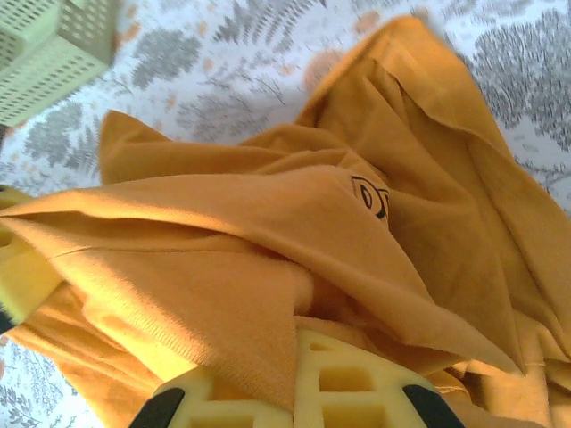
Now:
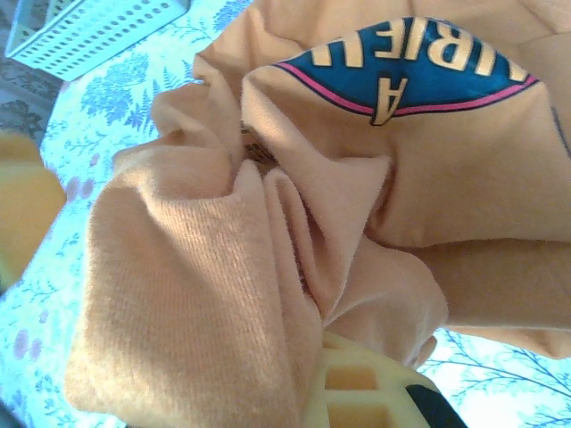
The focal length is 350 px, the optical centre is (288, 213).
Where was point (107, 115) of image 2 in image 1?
[49, 158]
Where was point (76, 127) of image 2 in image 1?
[22, 168]
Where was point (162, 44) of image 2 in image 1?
[92, 95]
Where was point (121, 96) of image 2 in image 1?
[61, 141]
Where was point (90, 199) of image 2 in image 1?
hidden
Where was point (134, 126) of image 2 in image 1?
[72, 167]
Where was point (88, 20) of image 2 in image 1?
[23, 78]
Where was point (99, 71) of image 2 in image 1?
[40, 118]
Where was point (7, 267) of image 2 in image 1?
out of view
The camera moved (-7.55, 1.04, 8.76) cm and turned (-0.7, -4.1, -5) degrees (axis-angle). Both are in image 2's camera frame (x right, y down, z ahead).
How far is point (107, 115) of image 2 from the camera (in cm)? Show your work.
In image 1: (49, 158)
Lens distortion: small
With the camera's turn undone = (49, 158) rotated by (0.7, 4.1, 5) degrees = (89, 137)
Shift in y = 137 - 115 = 22 px
Pixels from centre = 137 - 213 = -76 px
Depth = (focal length * move down - pixels from centre * move ahead) / shift = (350 * 1.04 - (-76) * 8.76) / 22 = (364 - (-665.76)) / 22 = 1029.76 / 22 = 46.8 cm
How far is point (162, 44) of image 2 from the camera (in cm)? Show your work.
In image 1: (92, 95)
Lens distortion: small
With the camera's turn undone = (92, 95) rotated by (0.7, 4.1, 5) degrees = (134, 79)
Shift in y = 79 - 44 = 35 px
Pixels from centre = 79 - 213 = -134 px
Depth = (focal length * move down - pixels from centre * move ahead) / shift = (350 * 1.04 - (-134) * 8.76) / 35 = (364 - (-1173.84)) / 35 = 1537.84 / 35 = 43.9 cm
